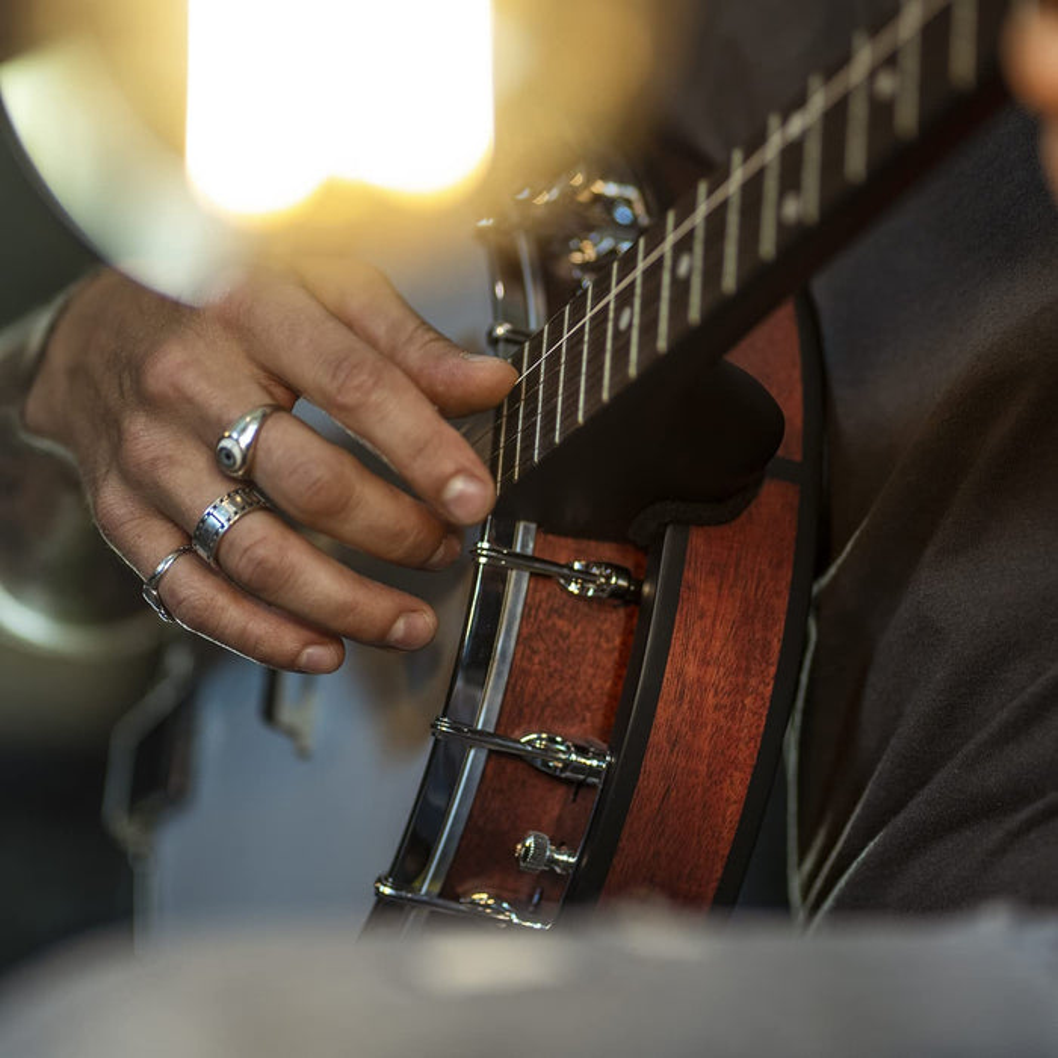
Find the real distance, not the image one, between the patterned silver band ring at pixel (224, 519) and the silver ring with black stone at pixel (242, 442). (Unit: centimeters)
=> ~2.3 cm.
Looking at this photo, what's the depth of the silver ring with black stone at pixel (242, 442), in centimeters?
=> ~45.1 cm.
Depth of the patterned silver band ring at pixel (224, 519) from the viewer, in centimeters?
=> ~46.0 cm.
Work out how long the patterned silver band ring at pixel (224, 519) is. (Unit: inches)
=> ~0.9 in.
